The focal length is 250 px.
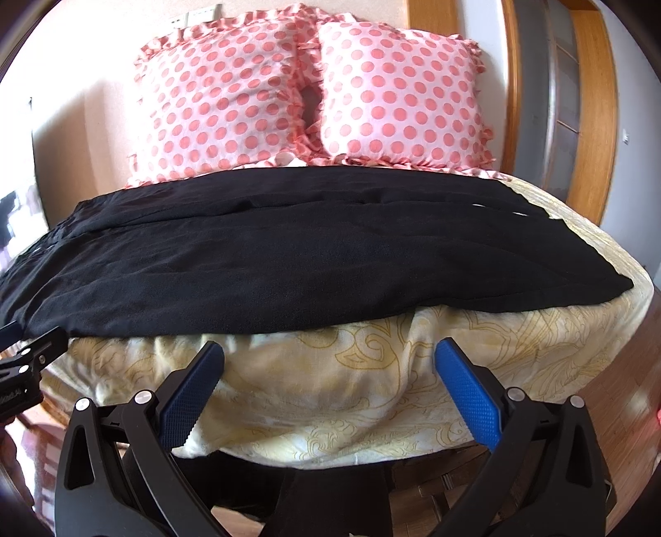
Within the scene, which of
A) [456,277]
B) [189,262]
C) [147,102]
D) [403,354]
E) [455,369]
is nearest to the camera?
[455,369]

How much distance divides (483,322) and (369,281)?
71 mm

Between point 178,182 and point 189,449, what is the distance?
46.5cm

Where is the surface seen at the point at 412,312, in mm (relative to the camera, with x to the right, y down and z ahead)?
(43, 23, 126)

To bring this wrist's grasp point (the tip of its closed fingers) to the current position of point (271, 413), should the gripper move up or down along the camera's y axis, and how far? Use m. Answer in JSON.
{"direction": "down", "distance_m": 0.031}

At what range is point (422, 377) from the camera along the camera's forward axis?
0.10 metres

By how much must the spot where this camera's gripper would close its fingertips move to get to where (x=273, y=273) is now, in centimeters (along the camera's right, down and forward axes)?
(-3.4, -3.4, 1.6)

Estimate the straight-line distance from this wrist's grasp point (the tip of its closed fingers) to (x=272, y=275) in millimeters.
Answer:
48

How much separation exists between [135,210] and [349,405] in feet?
1.07

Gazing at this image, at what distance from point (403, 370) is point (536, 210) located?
0.35m

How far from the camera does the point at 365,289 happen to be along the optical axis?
0.13m

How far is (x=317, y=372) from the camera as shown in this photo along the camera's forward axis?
10.5cm

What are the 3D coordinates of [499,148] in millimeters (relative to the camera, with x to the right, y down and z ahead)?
(545, -384, 621)

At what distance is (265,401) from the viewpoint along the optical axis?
0.331 ft

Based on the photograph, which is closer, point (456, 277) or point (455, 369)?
point (455, 369)

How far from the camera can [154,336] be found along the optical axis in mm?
114

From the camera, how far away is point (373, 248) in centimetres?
16.5

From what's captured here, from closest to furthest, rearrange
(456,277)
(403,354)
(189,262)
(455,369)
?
(455,369)
(403,354)
(456,277)
(189,262)

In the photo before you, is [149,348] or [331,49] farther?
[331,49]

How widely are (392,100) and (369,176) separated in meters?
0.21

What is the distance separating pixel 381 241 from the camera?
0.17m

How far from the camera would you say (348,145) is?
0.47m

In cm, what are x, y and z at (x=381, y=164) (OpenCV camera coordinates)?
(10.4, -21.1, 48.4)

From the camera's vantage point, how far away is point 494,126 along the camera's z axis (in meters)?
0.58

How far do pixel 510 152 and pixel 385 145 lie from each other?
528mm

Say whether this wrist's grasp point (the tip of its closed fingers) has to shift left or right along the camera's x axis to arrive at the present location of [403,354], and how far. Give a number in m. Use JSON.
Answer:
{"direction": "right", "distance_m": 0.033}
